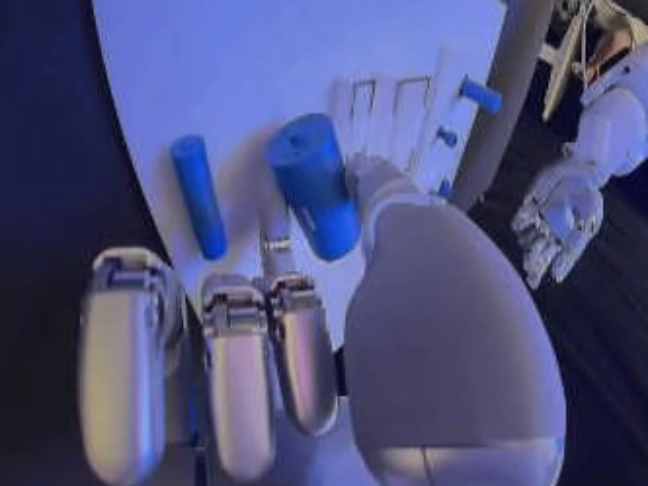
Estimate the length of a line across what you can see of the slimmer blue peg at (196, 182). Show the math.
Real size ≈ 4.7 cm
Endpoints: (184, 138), (218, 258)
Size in pixels = √((218 − 184)² + (258 − 138)²) = 125 px
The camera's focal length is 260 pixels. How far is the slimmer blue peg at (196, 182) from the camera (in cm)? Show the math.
Distance = focal length × real size / size in pixels = 260 × 4.7 / 125 = 9.8 cm
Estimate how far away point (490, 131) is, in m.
0.431
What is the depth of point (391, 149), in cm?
20.4
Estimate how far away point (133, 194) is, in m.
0.090
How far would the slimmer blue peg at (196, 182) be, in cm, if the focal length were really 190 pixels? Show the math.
Distance = focal length × real size / size in pixels = 190 × 4.7 / 125 = 7.1 cm
